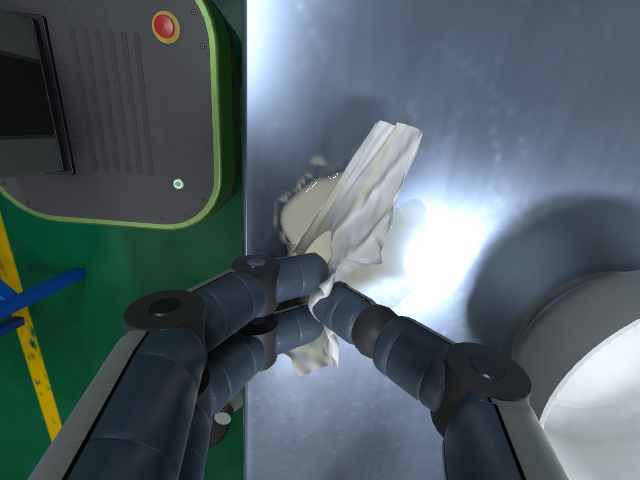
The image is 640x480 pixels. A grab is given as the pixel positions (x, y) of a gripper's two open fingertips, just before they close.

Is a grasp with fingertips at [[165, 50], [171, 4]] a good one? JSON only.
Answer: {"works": true}

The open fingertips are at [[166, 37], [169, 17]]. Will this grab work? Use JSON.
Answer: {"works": false, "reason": "too_narrow"}

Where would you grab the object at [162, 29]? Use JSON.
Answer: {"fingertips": [[158, 43], [171, 9]]}

